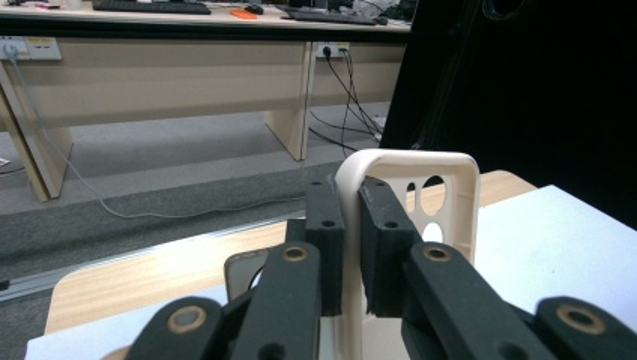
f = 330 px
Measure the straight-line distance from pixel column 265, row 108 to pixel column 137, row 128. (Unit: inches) 38.0 inches.
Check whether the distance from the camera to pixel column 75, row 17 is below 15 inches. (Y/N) N.
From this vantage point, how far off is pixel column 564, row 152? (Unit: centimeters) 106.1 centimeters.
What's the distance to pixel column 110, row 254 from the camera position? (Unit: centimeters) 121.4 centimeters.
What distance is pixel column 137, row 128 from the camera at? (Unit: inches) 81.3 inches.
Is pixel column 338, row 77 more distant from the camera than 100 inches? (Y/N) N.
